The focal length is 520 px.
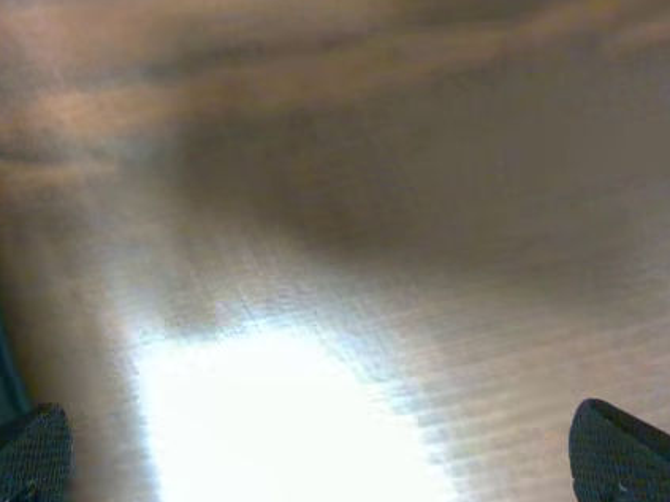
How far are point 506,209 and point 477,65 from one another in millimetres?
41

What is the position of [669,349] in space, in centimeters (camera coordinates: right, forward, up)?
(9.6, 15.2, -2.8)

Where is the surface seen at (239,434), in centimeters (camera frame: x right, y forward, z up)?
(-2.8, 15.0, -5.4)

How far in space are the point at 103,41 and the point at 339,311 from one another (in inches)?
3.96

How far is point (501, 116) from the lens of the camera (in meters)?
0.145

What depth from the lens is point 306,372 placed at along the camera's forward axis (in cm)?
14.9

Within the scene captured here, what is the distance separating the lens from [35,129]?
142 mm

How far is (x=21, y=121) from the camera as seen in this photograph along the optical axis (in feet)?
0.464

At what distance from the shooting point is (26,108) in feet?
0.463

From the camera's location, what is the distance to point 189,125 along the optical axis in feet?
0.468

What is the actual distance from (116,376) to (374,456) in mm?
80

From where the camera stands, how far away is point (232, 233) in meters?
0.145

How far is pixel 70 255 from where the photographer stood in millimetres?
145

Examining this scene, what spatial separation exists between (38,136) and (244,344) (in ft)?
0.273

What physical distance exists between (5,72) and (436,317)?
0.461 ft

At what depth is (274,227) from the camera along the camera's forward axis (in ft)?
0.478

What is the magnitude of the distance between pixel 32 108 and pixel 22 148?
0.038ft

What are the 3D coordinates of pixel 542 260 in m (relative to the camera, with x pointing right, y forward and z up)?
(0.059, 0.148, -0.003)
